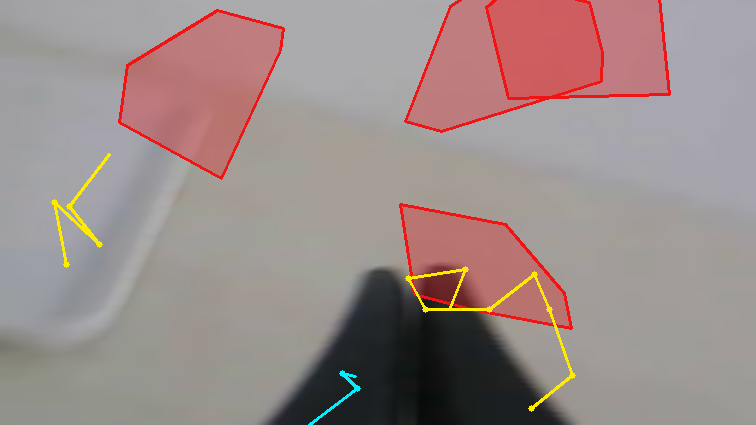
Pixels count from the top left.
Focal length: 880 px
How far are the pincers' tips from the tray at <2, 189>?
16.0in.
